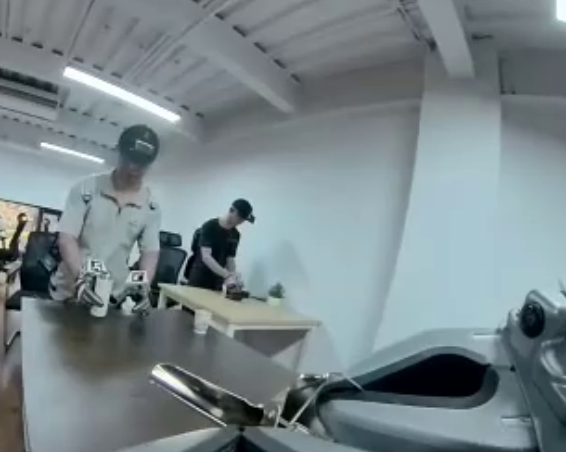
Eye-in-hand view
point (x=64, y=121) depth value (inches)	157.2
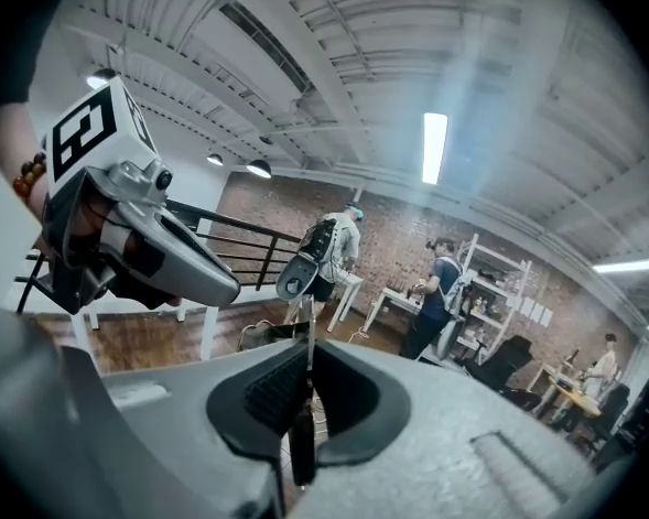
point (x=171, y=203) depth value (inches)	36.8
